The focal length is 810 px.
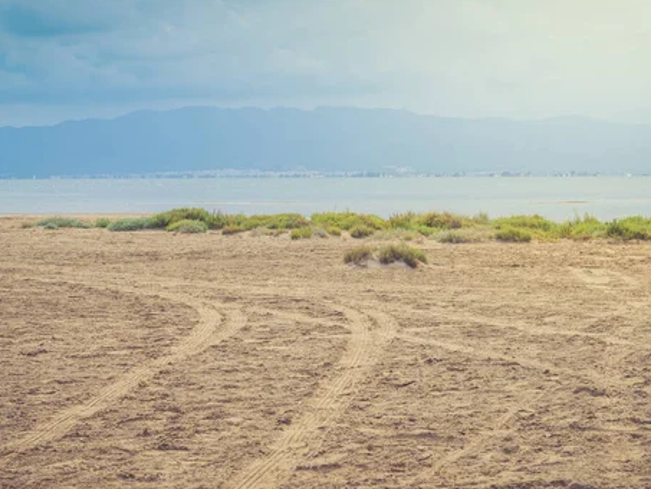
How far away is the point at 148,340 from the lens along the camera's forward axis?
936cm

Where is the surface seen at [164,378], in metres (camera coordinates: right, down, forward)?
(-1.46, 1.23, 7.44)

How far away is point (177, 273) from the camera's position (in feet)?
53.2

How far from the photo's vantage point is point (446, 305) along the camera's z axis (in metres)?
11.8

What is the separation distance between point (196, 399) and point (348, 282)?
318 inches

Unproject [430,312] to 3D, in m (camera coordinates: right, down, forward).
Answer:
(1.45, 0.94, 11.14)

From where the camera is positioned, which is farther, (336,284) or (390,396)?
(336,284)

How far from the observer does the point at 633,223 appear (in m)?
27.0

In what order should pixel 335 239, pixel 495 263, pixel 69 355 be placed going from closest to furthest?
pixel 69 355 < pixel 495 263 < pixel 335 239

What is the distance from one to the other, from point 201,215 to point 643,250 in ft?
57.7

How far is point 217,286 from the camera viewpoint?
14.1 meters

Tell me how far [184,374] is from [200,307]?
4293 mm

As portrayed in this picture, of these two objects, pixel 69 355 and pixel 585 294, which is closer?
pixel 69 355

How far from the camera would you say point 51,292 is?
44.0 ft

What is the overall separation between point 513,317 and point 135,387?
542 cm

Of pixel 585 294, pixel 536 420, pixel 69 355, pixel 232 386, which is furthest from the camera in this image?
pixel 585 294

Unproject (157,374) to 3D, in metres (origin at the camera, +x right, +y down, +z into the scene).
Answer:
(-1.56, 1.21, 7.60)

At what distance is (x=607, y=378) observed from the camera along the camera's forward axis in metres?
7.16

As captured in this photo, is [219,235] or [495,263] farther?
[219,235]

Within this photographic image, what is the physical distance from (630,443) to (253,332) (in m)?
5.22

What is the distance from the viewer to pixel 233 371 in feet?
25.2

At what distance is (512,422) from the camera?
5.92 meters

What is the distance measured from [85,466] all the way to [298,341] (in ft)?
13.7
